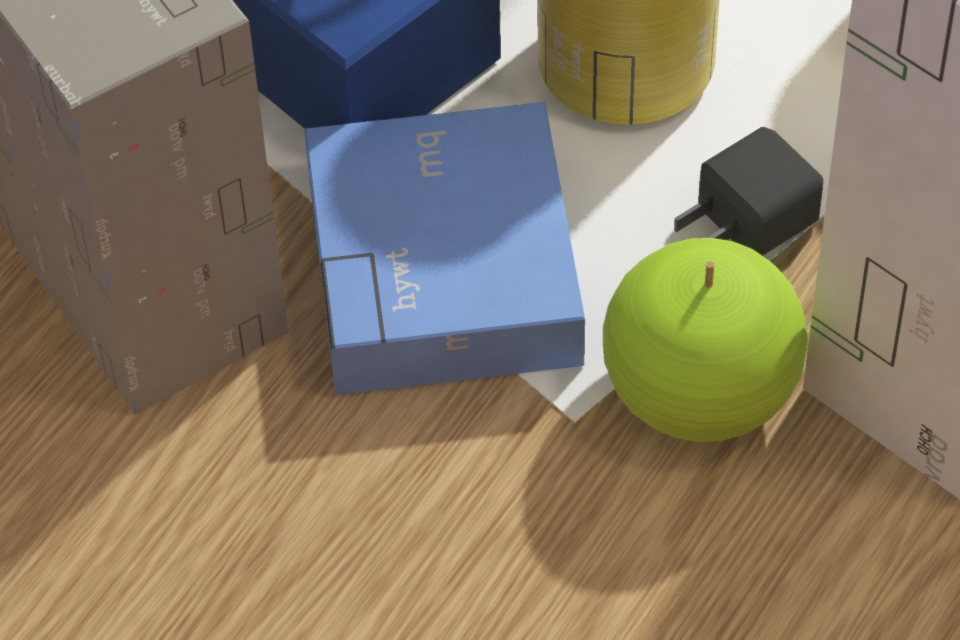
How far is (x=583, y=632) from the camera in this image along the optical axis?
87.6 cm

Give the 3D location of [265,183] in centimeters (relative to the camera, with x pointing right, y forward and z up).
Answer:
(-6.5, 87.6, 4.1)

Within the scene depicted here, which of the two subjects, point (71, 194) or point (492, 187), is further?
point (492, 187)

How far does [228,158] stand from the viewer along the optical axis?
2.810 feet

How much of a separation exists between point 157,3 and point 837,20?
29.0cm

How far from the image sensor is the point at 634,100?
3.183 feet

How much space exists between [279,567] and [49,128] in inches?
6.14

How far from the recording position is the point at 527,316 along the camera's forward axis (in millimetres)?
909

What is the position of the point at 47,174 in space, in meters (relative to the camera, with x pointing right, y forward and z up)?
(-0.129, 0.865, 0.043)

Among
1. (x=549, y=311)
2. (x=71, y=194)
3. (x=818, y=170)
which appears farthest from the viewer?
(x=818, y=170)

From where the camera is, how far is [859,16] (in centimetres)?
77.6

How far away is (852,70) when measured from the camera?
0.794 meters

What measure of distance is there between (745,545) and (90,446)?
20.8 centimetres

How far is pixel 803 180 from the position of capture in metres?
0.942

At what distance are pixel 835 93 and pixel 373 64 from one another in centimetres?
16.4

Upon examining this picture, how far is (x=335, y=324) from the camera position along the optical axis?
2.982 feet

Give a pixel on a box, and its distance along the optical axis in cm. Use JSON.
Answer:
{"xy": [444, 248], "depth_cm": 92.5}
